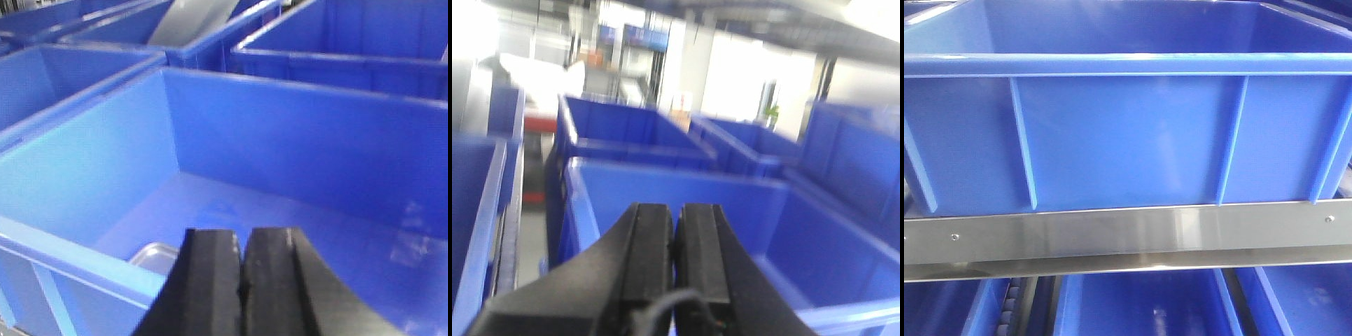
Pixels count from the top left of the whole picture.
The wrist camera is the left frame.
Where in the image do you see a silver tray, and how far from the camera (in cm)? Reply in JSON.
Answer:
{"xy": [153, 255], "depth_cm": 57.1}

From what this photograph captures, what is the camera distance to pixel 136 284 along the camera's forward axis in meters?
0.300

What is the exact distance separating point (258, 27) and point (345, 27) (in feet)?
0.807

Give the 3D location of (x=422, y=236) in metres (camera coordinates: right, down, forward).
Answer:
(0.238, 0.081, 0.544)

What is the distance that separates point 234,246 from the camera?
4.25 inches

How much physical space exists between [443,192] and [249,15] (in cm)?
54.6

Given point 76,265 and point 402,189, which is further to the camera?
point 402,189

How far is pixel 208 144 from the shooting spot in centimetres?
67.1

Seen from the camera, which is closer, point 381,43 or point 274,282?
point 274,282

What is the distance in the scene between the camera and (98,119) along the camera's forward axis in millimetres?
574

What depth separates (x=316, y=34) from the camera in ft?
3.350

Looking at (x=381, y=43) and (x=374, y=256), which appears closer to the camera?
(x=374, y=256)

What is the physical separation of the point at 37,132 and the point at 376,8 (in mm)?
788

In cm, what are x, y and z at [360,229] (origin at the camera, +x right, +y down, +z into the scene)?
(17.0, 7.5, 56.5)

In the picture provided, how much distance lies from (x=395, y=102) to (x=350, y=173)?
107 millimetres

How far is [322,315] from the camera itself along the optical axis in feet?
0.259

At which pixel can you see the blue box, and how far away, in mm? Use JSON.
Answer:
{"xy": [328, 142], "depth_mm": 555}

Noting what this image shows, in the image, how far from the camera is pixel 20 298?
46.1cm

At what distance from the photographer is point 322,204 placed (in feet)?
1.968
